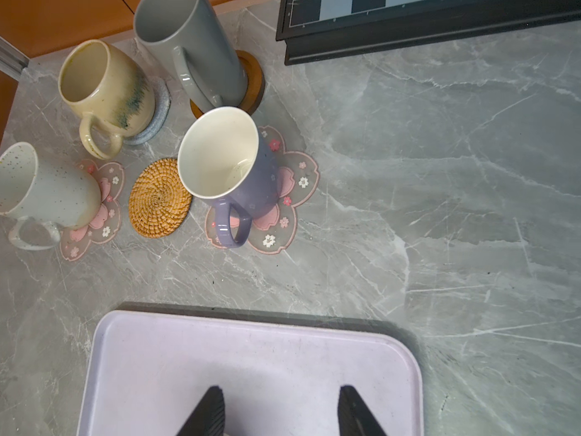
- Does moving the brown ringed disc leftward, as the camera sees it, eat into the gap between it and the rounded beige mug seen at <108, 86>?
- Yes
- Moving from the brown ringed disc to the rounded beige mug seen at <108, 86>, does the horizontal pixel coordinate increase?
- No
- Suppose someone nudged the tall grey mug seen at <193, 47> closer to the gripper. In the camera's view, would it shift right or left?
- Right
